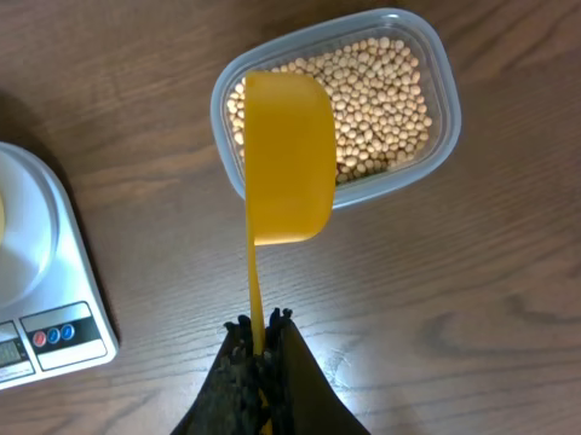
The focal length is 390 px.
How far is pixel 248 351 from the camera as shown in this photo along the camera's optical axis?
0.08 meters

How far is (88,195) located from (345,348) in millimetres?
268

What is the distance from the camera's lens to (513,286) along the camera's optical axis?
1.145ft

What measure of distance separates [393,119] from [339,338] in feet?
0.63

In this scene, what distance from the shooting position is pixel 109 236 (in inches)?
13.49

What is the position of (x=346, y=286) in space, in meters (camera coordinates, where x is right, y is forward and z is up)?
(0.048, 0.349, -0.060)

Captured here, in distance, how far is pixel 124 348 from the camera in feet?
1.15

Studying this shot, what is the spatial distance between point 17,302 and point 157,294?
123mm

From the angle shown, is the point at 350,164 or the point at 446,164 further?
the point at 446,164

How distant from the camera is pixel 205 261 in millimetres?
345

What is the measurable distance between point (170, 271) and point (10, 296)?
0.443 ft

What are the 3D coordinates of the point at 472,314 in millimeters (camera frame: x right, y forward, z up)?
(154, 351, -83)

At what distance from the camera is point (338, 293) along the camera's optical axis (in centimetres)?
34.9

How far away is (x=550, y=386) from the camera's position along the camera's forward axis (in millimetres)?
356

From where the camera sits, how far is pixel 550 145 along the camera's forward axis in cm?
34.0

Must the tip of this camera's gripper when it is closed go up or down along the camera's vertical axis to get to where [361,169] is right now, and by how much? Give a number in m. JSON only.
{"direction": "up", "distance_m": 0.069}

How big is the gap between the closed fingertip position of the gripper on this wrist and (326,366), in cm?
28.1

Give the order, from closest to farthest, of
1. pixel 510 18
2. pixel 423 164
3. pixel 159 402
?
pixel 423 164, pixel 510 18, pixel 159 402

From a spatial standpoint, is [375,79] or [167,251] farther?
[167,251]

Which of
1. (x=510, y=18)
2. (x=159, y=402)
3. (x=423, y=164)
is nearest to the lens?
(x=423, y=164)

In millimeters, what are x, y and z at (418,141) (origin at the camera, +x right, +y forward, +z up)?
(90, 290, 54)

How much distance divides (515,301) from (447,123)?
178 mm

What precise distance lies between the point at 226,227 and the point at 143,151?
0.10 m

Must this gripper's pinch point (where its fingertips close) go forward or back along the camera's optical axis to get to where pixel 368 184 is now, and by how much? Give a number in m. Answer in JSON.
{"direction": "forward", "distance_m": 0.177}

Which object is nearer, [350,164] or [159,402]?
[350,164]

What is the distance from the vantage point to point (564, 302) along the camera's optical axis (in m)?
0.35

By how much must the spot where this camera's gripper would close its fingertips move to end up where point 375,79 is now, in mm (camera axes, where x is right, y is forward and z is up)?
(69, 190, 133)
